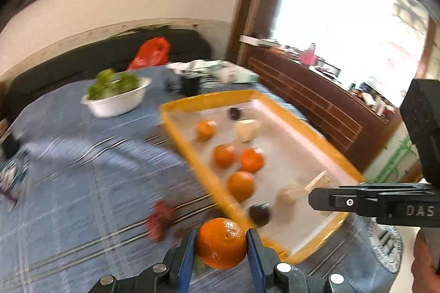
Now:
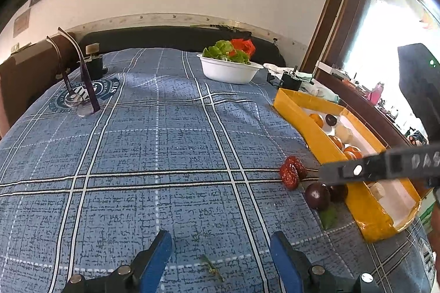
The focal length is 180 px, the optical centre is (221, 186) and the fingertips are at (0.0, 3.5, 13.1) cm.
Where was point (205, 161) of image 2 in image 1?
[87, 233]
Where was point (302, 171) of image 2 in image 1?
[169, 216]
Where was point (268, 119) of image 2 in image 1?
[146, 153]
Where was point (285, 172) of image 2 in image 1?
[149, 225]
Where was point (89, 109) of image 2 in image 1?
[10, 202]
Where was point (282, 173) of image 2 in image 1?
[149, 225]
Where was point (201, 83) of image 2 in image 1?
[87, 133]
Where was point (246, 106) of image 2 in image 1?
[122, 148]
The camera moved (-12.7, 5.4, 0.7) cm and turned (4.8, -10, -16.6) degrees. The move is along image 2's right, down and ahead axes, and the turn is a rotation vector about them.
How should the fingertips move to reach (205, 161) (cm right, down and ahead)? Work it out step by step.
Match in image 1: (87, 233)
Lens distortion: too large to triangulate
Depth ≈ 18.5 cm
Right of the camera = (x − centre x) × depth / focal length = (205 − 221) × 18.5 / 180 = -1.6 cm
Down from the camera = (y − centre y) × depth / focal length = (161 − 186) × 18.5 / 180 = -2.6 cm
Offset = (right, down, depth) − fingertips = (-1.6, -2.6, 18.5) − (0.0, 3.5, 13.1) = (-1.6, -6.1, 5.4) cm
Between the fingers? no
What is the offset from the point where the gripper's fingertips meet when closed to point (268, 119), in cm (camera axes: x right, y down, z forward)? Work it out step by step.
Match in image 1: (146, 153)
Lens distortion: too large to triangulate
Depth ≈ 26.6 cm
Right of the camera ≈ 7.4 cm
Down from the camera ≈ -10.7 cm
Offset = (right, down, depth) − fingertips = (7.4, -10.7, 26.6) − (0.0, 3.5, 13.1) = (7.4, -14.2, 13.5) cm
Between the fingers? no
